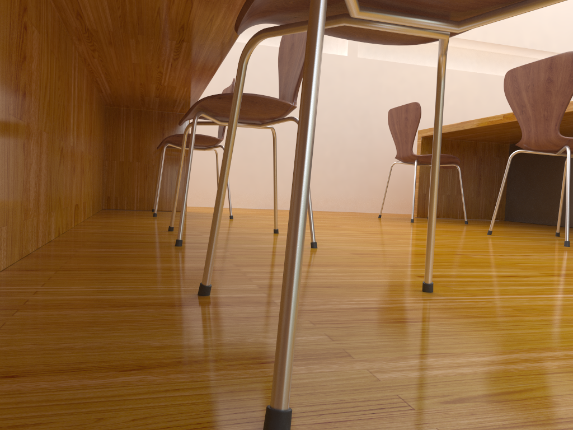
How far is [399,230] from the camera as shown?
85.0 inches

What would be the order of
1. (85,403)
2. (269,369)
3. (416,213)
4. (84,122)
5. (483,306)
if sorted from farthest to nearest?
(416,213) → (84,122) → (483,306) → (269,369) → (85,403)

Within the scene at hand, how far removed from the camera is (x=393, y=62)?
3950 millimetres

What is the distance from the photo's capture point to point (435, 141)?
741 millimetres

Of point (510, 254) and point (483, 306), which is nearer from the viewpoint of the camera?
point (483, 306)

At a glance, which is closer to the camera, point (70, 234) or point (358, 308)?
point (358, 308)

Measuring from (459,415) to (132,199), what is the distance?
8.50 ft

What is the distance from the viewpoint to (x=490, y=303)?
0.74 meters

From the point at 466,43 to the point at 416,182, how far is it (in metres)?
1.60

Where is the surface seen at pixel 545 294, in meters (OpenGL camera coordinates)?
(0.43, -0.13, -0.82)

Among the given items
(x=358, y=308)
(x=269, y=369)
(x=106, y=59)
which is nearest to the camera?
(x=269, y=369)

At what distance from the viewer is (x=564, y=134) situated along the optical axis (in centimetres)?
297

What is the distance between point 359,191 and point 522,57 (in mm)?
2098

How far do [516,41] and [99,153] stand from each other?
360 cm

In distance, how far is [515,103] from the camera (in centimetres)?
203

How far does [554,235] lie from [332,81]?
2093mm

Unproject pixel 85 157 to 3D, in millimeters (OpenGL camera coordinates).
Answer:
(-762, 220, -1885)

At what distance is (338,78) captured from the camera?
12.6 ft

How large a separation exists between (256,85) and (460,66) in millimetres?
1917

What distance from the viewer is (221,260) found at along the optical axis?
3.39 feet

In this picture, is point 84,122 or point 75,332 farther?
point 84,122

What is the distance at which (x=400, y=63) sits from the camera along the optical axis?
397 cm

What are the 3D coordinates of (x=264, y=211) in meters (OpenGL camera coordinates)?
(-0.15, 0.02, -3.37)
